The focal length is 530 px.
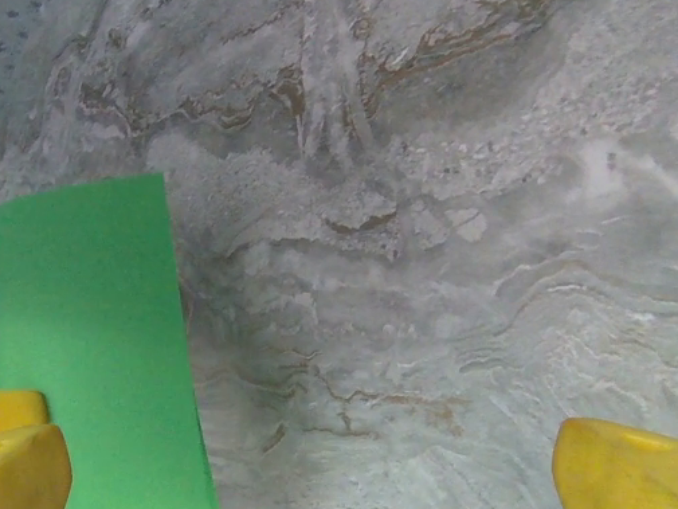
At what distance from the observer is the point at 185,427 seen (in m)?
0.20

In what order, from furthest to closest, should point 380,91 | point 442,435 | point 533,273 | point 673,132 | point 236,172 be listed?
point 236,172 → point 380,91 → point 442,435 → point 533,273 → point 673,132

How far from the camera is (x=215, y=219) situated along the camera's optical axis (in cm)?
30.6

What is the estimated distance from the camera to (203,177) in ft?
1.04

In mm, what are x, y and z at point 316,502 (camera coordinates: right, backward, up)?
(-11, -242, -115)

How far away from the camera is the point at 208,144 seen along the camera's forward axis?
31.2 centimetres

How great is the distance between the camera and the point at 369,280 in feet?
0.73

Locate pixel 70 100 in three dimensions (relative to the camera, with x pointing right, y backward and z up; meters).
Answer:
(-0.257, -0.483, 0.148)

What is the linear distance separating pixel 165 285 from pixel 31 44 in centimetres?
52.7

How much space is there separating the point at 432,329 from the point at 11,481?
15.2 centimetres

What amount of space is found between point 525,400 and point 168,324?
0.451 ft

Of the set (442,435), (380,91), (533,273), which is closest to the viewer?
(533,273)

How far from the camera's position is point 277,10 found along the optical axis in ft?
0.89

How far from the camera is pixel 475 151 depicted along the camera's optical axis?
19.1 cm

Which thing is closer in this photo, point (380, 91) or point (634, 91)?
point (634, 91)

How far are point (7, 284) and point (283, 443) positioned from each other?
0.15 meters

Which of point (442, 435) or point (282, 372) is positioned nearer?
point (442, 435)

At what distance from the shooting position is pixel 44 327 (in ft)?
0.70

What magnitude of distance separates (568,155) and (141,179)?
179 mm

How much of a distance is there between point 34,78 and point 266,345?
0.49 meters

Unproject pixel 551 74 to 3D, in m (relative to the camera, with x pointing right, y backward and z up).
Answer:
(0.069, -0.174, 0.059)

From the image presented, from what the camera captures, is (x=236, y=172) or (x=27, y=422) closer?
(x=27, y=422)

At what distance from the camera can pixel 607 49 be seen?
16.2 centimetres
